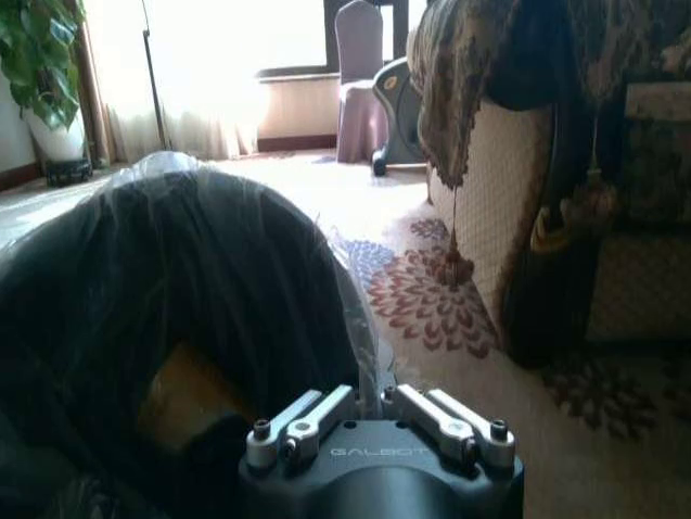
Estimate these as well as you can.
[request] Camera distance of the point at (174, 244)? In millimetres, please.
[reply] about 215mm
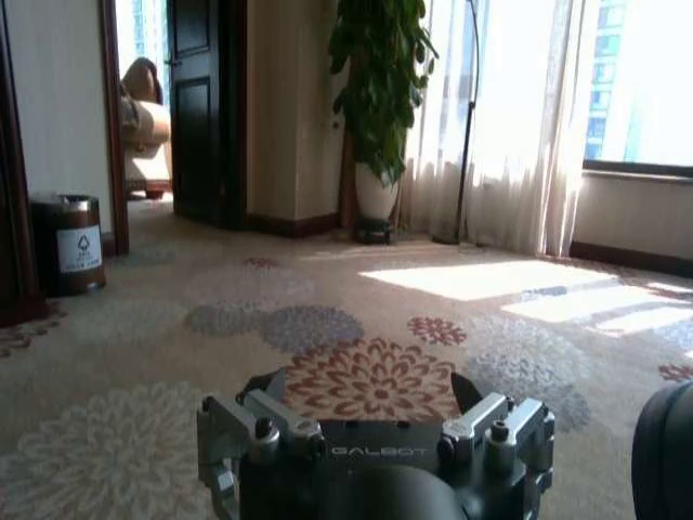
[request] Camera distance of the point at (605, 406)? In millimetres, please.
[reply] about 903mm
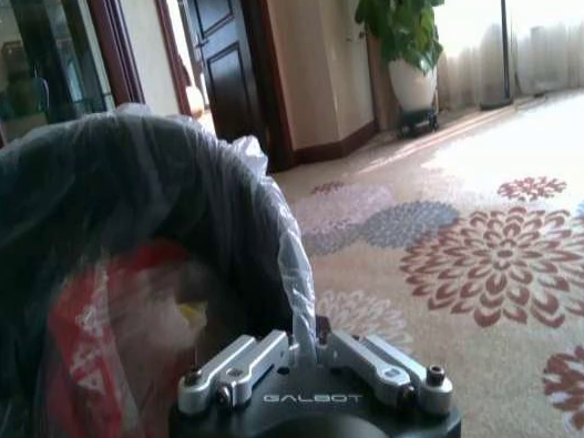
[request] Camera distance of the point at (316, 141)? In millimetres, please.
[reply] about 2723mm
